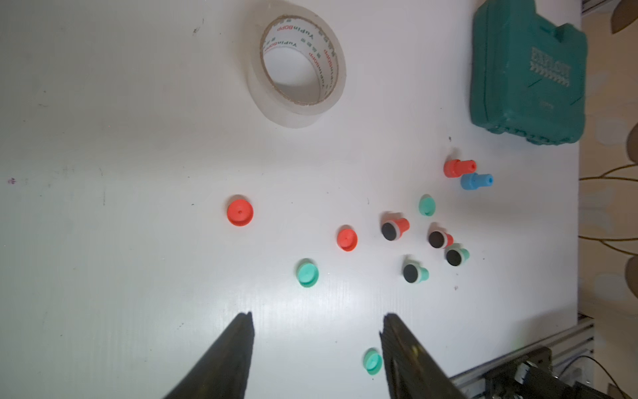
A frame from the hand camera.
Q: For the part of the green case at column 530, row 56 to be kept by the crop, which half of the frame should be trimmed off, right or left?
A: left
Q: Was the camera aimed too far left to have the green case at column 530, row 56 centred?
A: yes
